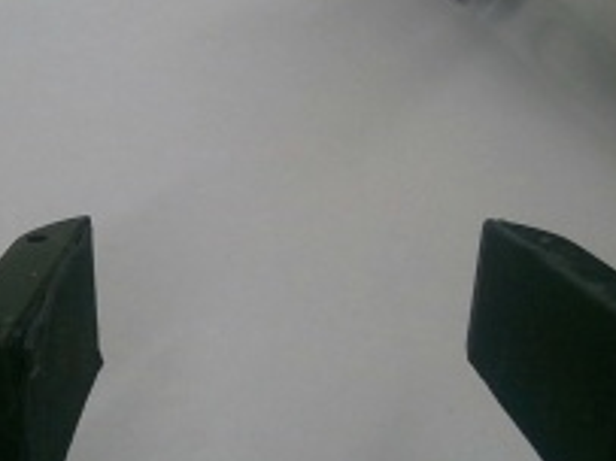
distance camera to the point at (x=311, y=213)	0.222 meters
depth reading for the point at (x=268, y=368)	0.182 meters
the point at (x=247, y=40) distance from viewpoint	0.255 meters
measured depth of the point at (x=101, y=62)	0.212 meters
